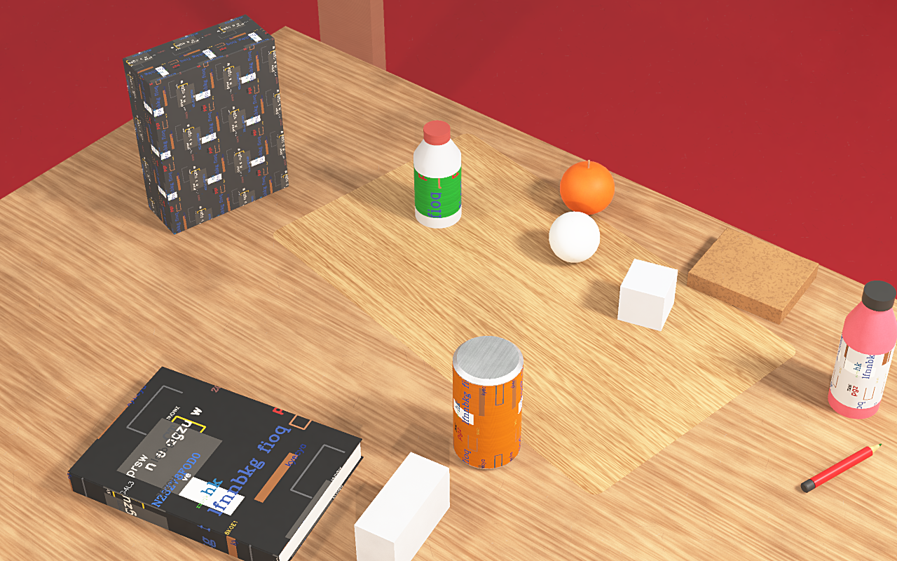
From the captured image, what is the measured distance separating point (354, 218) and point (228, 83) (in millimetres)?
217

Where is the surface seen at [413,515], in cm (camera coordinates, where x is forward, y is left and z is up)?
(134.0, 3.1, -21.0)

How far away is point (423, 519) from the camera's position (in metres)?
1.366

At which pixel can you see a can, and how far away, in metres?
(487, 402), 1.387 metres

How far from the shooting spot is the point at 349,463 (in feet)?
4.728

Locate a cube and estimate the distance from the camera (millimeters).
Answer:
(647, 294), 1573 millimeters

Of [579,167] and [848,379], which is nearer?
[848,379]

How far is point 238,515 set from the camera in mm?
1378

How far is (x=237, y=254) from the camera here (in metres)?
1.699

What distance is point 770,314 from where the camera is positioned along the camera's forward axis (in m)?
1.602

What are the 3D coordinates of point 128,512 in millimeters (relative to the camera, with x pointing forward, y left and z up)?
(1413, 301, -218)

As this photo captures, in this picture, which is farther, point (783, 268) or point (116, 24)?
point (116, 24)

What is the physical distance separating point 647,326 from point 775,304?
0.451 ft

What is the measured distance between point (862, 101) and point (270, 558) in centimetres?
257.3

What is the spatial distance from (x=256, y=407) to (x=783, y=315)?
22.24 inches

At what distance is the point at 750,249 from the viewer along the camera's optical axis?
166.5 centimetres

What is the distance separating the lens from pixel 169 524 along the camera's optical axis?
1.393 metres

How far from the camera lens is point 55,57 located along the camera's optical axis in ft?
12.237
